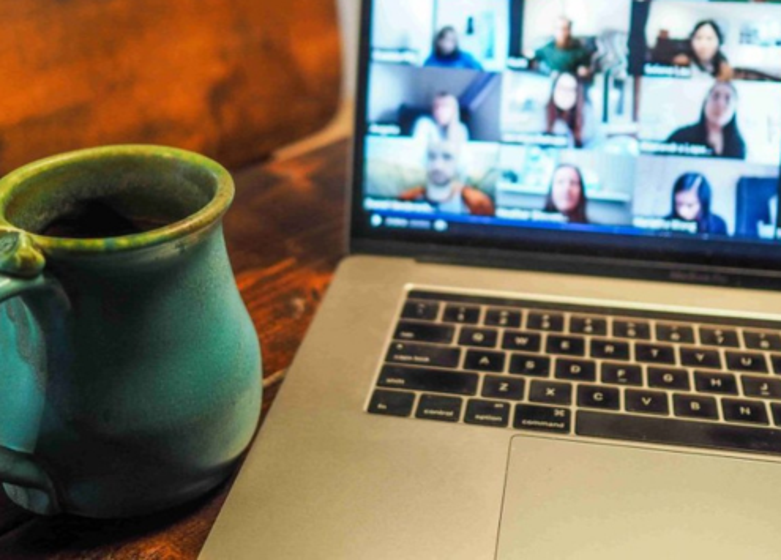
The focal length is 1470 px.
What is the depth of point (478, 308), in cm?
63.9
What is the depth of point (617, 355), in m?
0.605
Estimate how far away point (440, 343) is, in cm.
61.6
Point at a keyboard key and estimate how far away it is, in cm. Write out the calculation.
Location: (428, 380)
Edges: (381, 376), (477, 385)
Apparent size = √((477 − 381)² + (385 − 376)²) = 96 px
Actual size ≈ 3.9 cm
Distance from the camera = focal length × actual size ÷ apparent size = 1470 × 3.9 ÷ 96 = 59.7 cm
